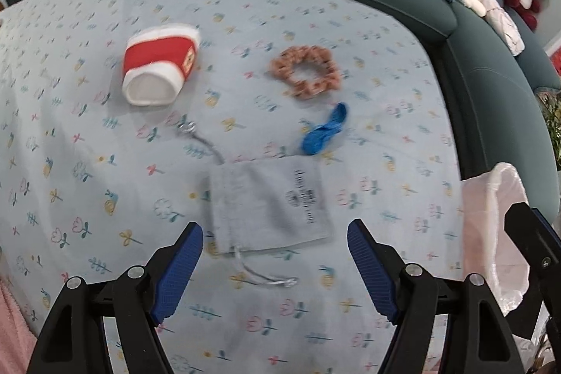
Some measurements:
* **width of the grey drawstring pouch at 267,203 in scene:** 3.7 inches.
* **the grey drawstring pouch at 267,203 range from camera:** 7.6 inches.
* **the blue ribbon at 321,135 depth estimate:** 8.4 inches.
